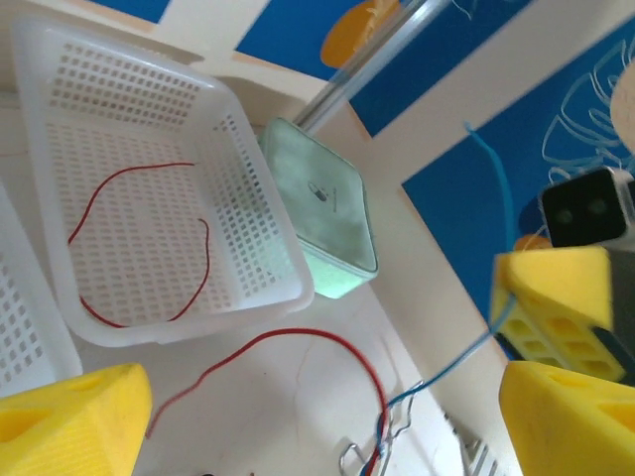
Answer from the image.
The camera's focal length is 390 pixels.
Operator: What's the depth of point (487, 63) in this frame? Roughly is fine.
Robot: About 65 centimeters.
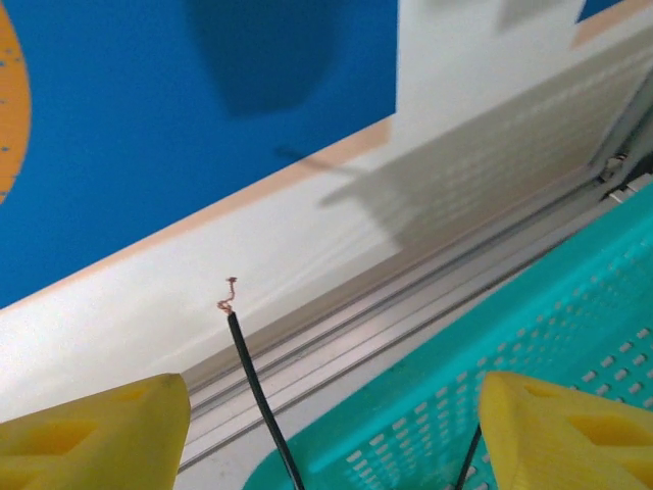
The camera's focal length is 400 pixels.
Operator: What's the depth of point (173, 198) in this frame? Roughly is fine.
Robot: About 16 centimeters.
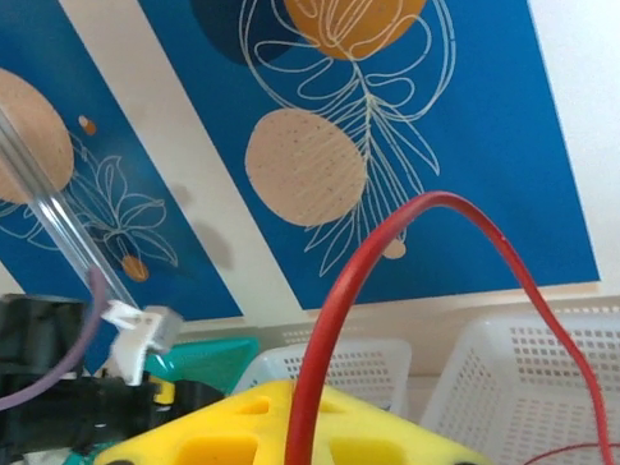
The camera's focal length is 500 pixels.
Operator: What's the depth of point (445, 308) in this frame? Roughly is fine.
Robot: About 70 centimeters.
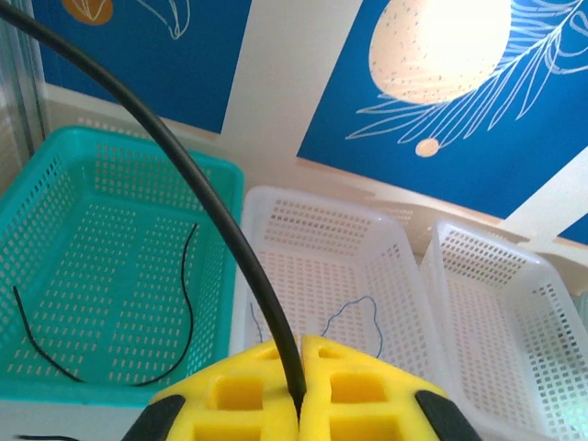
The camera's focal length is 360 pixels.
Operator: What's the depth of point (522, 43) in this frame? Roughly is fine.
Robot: About 45 centimeters.
